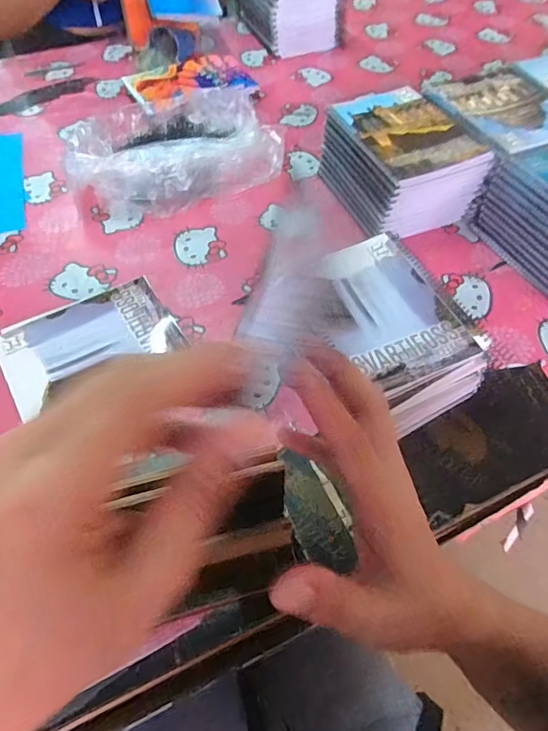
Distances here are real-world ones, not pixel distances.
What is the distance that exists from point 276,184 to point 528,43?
2.659ft

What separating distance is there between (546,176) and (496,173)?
0.066 meters

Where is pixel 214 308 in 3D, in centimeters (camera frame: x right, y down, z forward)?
(-8.1, -7.8, 63.6)

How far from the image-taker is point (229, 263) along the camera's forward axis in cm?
68.3

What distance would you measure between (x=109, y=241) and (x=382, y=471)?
2.039ft

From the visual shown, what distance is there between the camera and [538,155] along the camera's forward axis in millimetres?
625

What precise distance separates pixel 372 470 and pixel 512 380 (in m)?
0.424

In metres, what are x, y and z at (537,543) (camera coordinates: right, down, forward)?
(0.711, 0.479, 1.270)

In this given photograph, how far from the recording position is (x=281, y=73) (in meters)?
1.029

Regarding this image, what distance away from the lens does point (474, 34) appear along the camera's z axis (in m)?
1.126

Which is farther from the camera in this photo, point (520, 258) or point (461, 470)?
point (520, 258)

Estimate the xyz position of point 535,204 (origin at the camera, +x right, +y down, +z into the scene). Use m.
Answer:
(0.340, -0.210, 0.613)

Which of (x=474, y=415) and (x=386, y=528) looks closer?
(x=386, y=528)

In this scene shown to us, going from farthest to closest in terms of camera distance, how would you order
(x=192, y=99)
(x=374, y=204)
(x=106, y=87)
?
(x=106, y=87)
(x=192, y=99)
(x=374, y=204)

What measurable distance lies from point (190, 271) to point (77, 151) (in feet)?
0.871

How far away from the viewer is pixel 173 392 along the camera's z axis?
0.521 feet

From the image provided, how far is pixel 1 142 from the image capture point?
33.80 inches

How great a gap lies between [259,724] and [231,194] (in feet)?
2.385

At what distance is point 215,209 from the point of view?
0.757 meters

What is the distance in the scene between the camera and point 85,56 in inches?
43.63

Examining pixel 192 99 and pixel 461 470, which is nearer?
pixel 461 470

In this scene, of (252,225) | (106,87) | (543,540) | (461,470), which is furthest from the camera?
(543,540)

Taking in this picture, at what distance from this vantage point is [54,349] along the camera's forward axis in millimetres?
560
